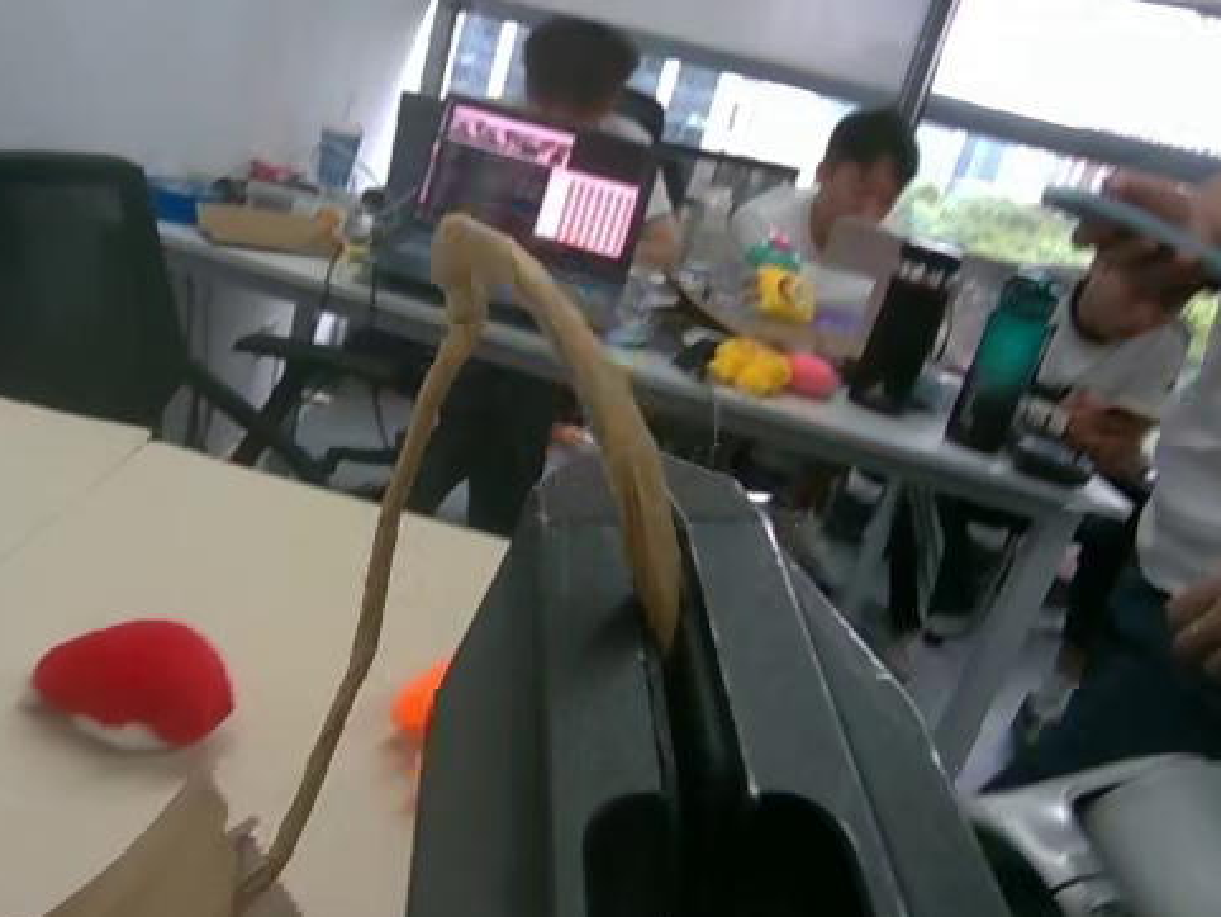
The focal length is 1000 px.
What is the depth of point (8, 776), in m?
0.413
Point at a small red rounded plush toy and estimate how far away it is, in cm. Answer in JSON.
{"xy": [143, 685], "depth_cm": 43.7}
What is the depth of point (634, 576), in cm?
6.9
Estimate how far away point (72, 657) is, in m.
0.446
